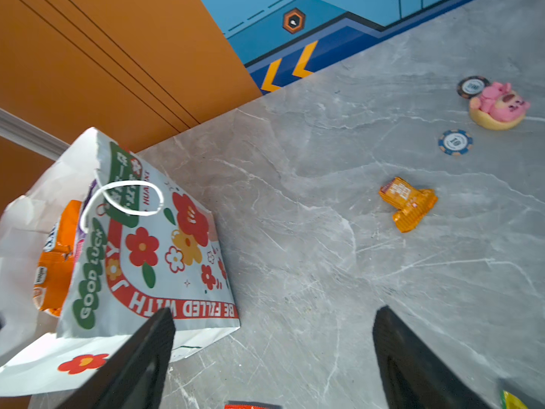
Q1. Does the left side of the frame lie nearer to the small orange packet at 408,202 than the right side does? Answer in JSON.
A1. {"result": "no"}

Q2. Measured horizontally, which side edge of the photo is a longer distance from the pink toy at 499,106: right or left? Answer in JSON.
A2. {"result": "left"}

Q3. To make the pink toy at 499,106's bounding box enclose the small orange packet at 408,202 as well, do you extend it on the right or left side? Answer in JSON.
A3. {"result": "left"}

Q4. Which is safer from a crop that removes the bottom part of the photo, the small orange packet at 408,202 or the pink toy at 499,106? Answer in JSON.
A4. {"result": "the pink toy"}

